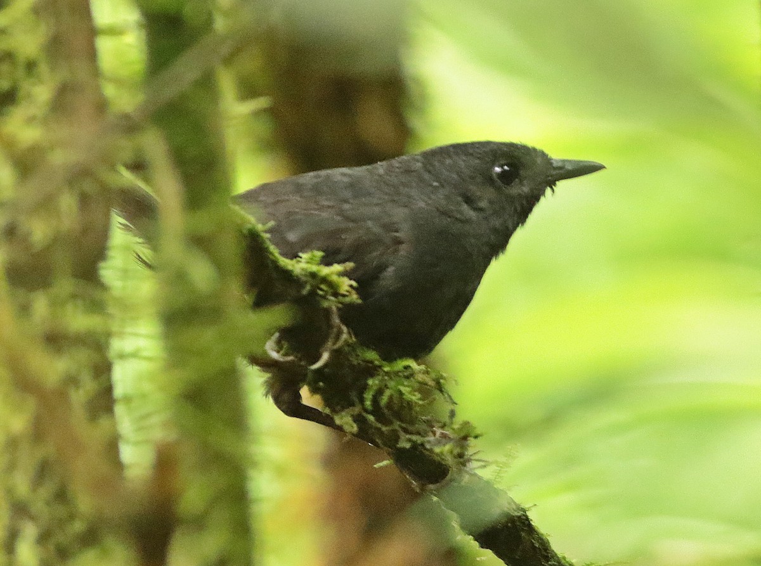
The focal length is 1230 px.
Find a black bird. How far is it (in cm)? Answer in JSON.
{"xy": [398, 236], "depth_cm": 27.3}
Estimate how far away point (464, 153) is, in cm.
30.8
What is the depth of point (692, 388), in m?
0.181
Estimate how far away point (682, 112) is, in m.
0.165
